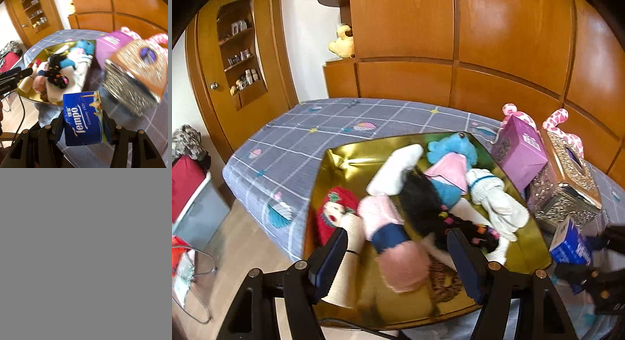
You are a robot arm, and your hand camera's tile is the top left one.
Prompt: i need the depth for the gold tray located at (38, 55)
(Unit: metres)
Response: 0.32 m from the camera.

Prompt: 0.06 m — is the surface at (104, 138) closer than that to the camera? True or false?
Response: False.

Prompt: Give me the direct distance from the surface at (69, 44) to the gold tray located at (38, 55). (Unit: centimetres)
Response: Roughly 16 cm.

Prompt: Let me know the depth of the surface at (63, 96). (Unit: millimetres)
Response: The depth is 104 mm.

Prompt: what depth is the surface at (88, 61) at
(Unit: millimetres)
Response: That's 209 mm.

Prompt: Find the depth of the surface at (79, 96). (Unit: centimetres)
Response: Maybe 10 cm.

